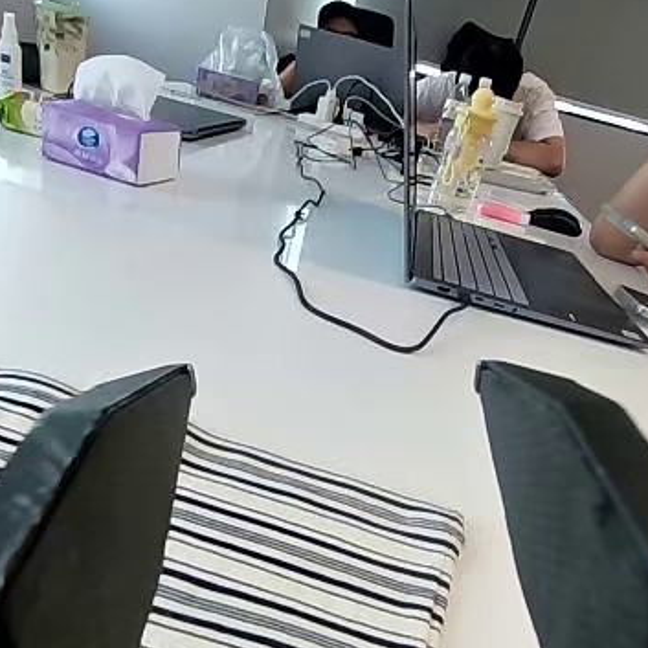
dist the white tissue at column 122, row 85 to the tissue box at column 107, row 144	72 millimetres
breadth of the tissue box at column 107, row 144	66 millimetres
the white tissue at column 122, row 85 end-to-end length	96 millimetres
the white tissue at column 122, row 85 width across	60 millimetres
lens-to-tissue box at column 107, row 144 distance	607 millimetres
